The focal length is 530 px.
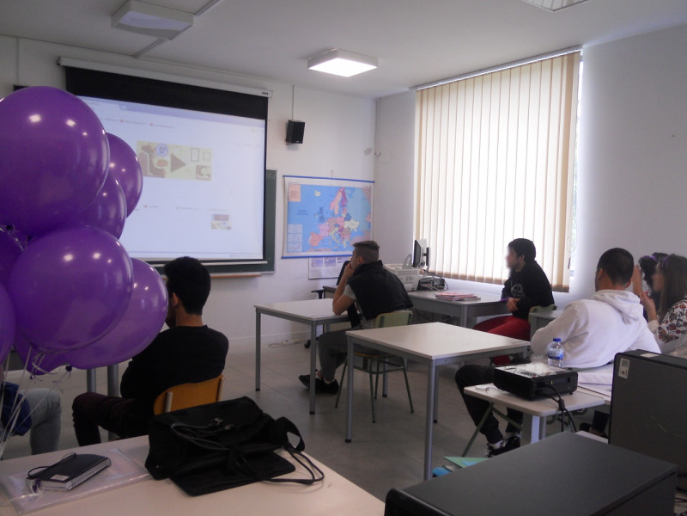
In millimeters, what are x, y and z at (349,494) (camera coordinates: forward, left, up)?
(1350, -14, -598)

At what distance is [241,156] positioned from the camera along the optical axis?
5.79 m

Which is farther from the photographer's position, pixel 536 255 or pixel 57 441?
pixel 536 255

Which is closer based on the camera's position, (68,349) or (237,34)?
(68,349)

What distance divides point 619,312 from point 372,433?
1.76 metres

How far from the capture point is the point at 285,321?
6284 mm

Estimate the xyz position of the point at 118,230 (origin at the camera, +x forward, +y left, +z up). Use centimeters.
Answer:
(175, 74, 9)

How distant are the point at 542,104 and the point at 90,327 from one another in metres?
4.64

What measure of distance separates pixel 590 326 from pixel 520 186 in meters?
2.76

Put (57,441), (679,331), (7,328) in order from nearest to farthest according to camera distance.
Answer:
(7,328) < (57,441) < (679,331)

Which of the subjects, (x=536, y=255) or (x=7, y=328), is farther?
(x=536, y=255)

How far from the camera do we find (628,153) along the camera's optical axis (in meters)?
4.39

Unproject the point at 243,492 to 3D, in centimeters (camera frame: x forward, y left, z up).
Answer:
(133, 25, -58)

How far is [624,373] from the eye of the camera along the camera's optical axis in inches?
51.4

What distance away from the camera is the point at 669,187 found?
4.14 metres

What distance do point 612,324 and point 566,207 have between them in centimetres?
233

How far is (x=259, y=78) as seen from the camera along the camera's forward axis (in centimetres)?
592

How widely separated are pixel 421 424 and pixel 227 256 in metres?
2.93

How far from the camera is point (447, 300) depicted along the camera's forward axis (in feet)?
15.5

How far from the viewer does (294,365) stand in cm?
525

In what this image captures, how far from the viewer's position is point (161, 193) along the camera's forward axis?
208 inches

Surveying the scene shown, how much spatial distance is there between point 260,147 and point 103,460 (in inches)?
189

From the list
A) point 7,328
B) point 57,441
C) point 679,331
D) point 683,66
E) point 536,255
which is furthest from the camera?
point 536,255
